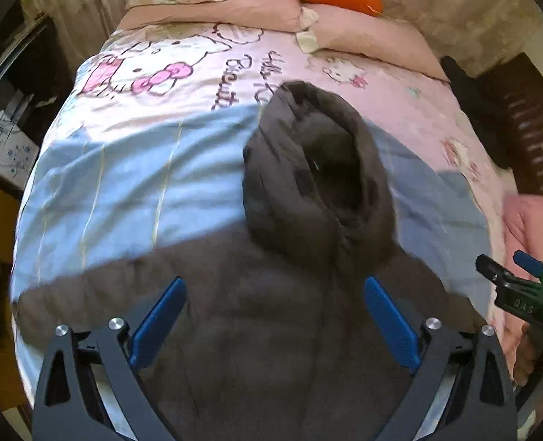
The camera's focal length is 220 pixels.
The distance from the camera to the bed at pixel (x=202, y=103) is 40.3cm.
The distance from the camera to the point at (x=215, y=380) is 26.1cm.
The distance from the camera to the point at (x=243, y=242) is 33.0cm.
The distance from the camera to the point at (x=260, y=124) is 33.7cm.
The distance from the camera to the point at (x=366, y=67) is 54.9cm.
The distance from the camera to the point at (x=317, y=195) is 30.6cm.
